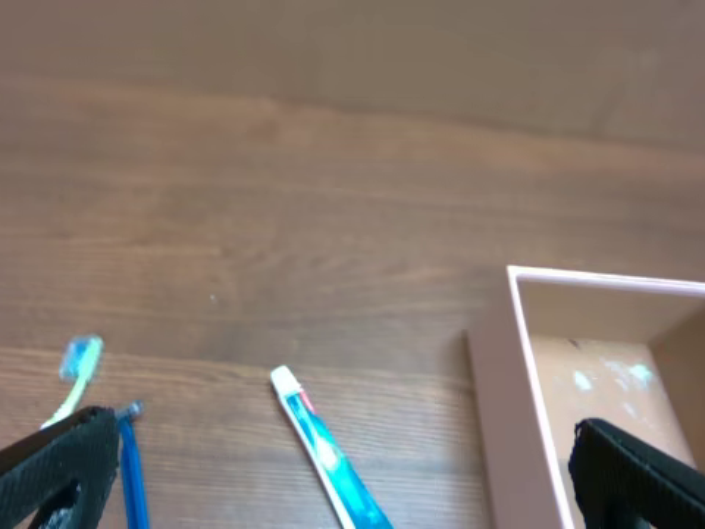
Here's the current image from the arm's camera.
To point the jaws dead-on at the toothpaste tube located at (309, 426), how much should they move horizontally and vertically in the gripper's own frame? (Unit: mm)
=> It's 24 mm to the left and 192 mm down.
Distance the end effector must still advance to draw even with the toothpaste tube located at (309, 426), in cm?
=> 19.5 cm.
